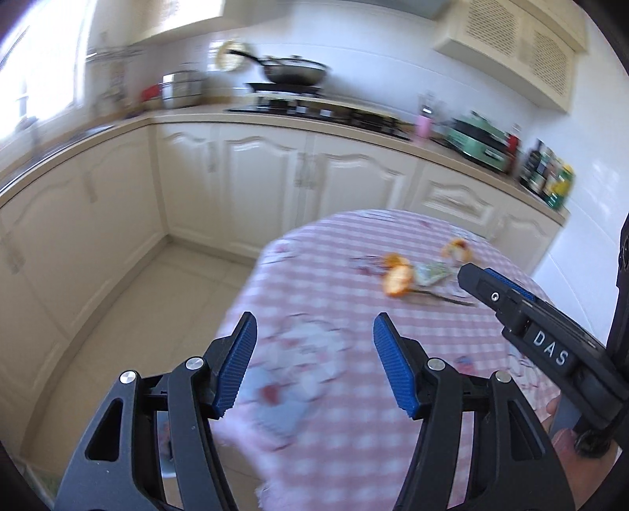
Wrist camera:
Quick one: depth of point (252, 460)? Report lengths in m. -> Its depth is about 0.131 meters.
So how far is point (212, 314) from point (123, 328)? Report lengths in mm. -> Roughly 463 millimeters.
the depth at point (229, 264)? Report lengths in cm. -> It's about 127.9 centimeters away.
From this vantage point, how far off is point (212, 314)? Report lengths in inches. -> I'd estimate 40.0 inches.
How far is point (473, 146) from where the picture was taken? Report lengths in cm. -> Maybe 78.0 centimeters.
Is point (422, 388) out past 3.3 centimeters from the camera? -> yes
